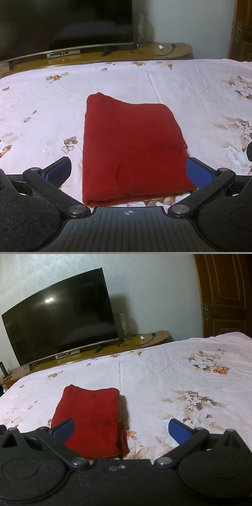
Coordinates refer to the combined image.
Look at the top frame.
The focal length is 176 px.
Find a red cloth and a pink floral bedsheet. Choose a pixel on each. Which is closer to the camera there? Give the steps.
Red cloth: at (131, 149), depth ≈ 35.4 cm
Pink floral bedsheet: at (211, 95), depth ≈ 59.5 cm
Comparison: 35.4 < 59.5
Closer: red cloth
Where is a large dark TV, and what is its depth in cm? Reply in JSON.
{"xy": [61, 13], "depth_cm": 100.7}
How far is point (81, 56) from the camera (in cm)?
117.9
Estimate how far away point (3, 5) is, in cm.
86.3
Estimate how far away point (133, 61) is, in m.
0.837
